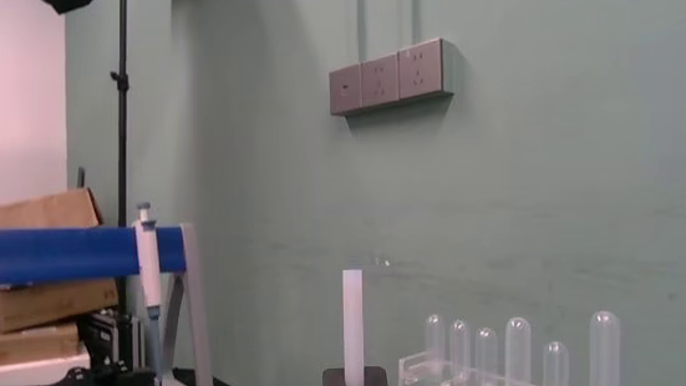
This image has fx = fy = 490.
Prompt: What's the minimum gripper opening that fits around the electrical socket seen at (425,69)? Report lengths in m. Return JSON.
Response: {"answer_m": 0.089}

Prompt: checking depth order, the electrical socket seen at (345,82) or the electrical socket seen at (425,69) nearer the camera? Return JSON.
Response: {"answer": "electrical socket seen at (425,69)"}

